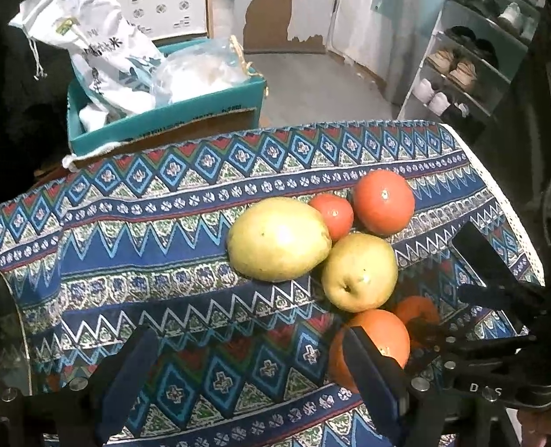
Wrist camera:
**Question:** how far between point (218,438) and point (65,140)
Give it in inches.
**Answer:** 28.1 in

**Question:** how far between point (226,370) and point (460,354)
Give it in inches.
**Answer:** 6.4 in

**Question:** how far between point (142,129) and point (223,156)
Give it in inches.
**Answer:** 7.8 in

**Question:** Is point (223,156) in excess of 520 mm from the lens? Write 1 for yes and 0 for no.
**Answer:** 0

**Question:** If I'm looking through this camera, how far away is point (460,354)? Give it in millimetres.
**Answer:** 127 mm

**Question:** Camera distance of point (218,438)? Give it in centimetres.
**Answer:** 13.7 cm

